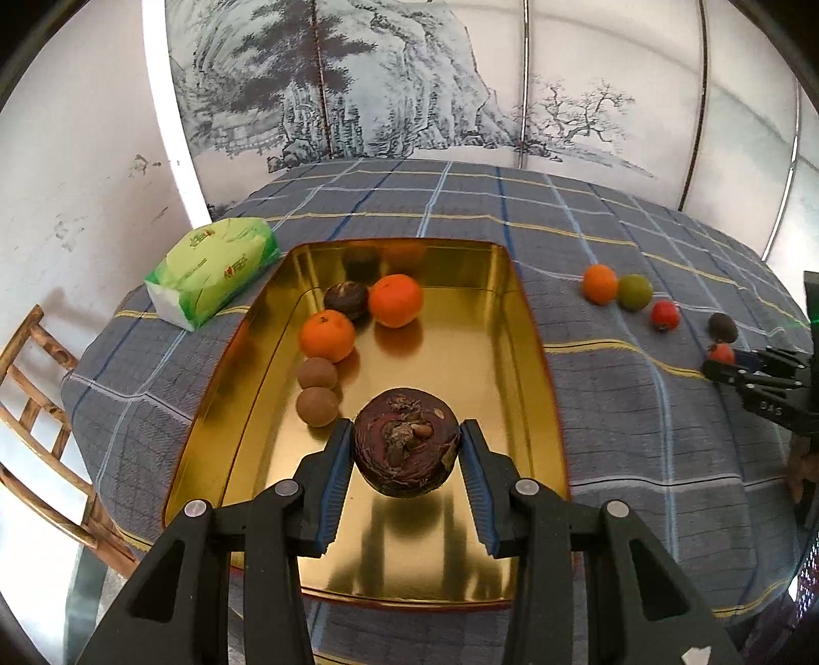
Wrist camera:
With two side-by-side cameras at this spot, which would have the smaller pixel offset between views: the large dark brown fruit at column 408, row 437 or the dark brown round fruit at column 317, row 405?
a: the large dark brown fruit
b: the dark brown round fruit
b
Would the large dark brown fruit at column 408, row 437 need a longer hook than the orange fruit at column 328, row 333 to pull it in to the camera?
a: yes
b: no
b
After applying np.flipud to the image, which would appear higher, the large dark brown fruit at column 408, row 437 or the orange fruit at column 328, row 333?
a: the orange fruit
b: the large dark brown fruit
b
